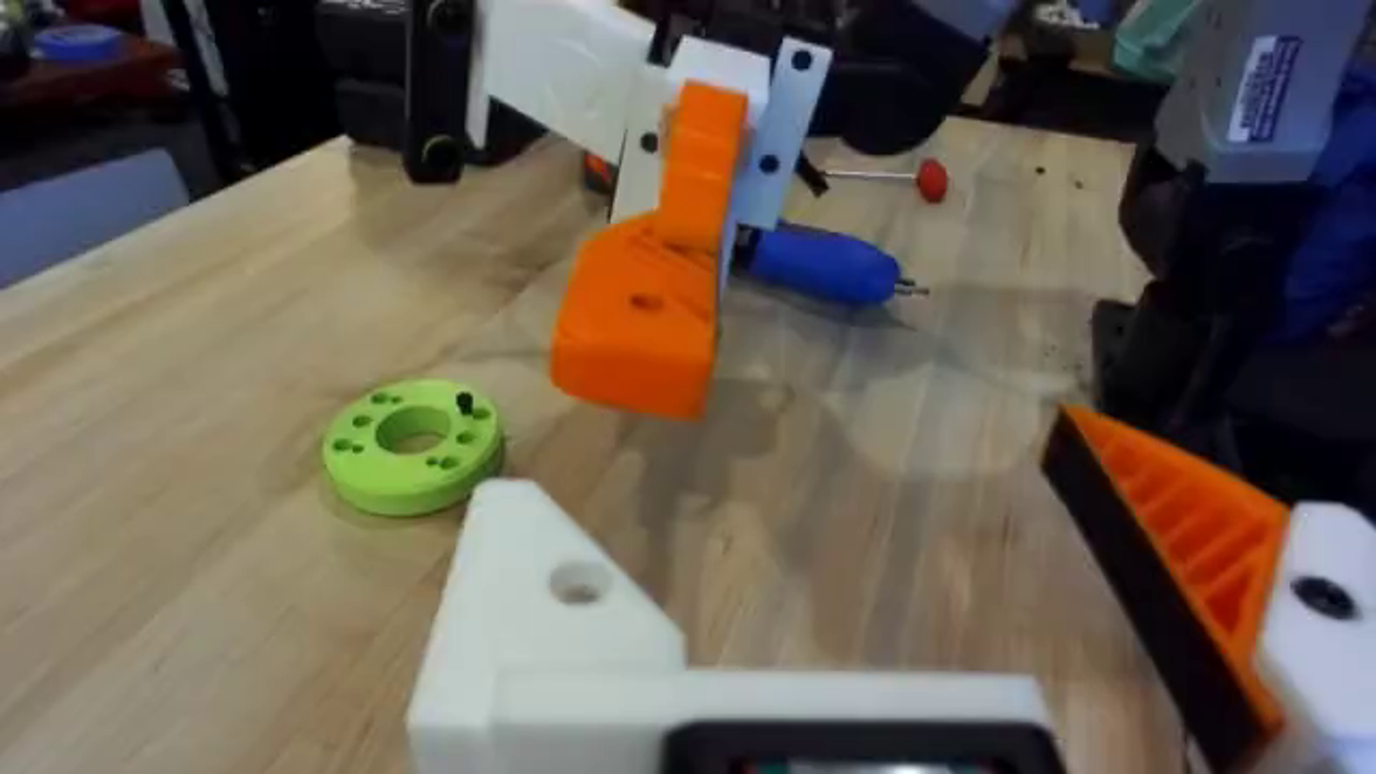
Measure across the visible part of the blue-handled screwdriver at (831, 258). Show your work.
True size ≈ 4.7 cm
Endpoints: (821, 300), (838, 233)
Size in the image = √((838 - 821)² + (300 - 233)²) = 69 px
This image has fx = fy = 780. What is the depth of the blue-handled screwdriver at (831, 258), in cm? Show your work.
Distance = focal length · true size / size in the image = 780 · 4.7 / 69 = 53.1 cm
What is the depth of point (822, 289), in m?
0.544
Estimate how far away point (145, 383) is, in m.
0.456
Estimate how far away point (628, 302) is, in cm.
19.5
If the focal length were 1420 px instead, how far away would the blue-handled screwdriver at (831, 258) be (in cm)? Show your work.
Distance = focal length · true size / size in the image = 1420 · 4.7 / 69 = 96.7 cm
